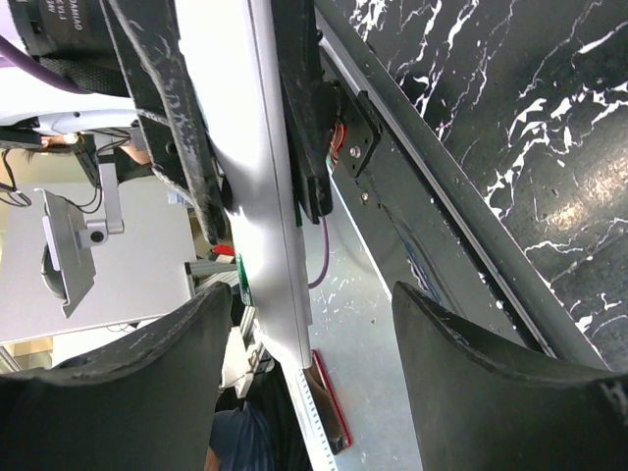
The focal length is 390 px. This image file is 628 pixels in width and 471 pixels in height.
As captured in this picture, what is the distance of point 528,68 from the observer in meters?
0.270

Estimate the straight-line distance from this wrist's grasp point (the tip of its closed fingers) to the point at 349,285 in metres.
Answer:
0.381

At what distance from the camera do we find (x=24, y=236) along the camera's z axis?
2263 millimetres

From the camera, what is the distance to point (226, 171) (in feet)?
0.318

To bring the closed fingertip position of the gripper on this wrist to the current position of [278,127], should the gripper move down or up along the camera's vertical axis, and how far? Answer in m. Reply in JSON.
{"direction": "up", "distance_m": 0.045}

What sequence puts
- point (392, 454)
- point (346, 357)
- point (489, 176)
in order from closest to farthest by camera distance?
point (489, 176)
point (392, 454)
point (346, 357)

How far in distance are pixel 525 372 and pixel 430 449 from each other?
52 millimetres

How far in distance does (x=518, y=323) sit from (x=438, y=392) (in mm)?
245

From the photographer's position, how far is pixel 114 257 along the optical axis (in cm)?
225.1

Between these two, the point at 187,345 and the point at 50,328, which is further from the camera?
the point at 50,328

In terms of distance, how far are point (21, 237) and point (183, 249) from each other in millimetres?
932

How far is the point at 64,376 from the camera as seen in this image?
57 mm

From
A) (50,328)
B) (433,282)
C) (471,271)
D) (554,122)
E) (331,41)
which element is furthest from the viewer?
(50,328)

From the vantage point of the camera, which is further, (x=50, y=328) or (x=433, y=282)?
(x=50, y=328)

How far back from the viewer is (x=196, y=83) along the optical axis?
0.292 ft

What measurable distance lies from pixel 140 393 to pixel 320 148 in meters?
0.065

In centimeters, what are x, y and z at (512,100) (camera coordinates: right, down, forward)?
(14.5, -10.3, 28.3)

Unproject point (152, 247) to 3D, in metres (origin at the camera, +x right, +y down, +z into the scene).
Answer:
(-1.013, 0.049, 2.347)

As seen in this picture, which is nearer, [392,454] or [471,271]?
[471,271]

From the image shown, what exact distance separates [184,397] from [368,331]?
0.418 m

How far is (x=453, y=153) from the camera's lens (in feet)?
1.118

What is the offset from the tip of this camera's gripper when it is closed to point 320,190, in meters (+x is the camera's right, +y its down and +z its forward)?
(0.002, -0.031, -0.056)

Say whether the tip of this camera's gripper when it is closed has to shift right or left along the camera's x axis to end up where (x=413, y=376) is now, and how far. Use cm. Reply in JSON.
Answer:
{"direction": "right", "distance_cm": 3.1}

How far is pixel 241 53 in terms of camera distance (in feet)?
0.256

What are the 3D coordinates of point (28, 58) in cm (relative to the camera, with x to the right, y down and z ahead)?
(-14.2, -8.9, 18.6)

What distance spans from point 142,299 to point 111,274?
0.240 meters

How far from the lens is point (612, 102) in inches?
8.90
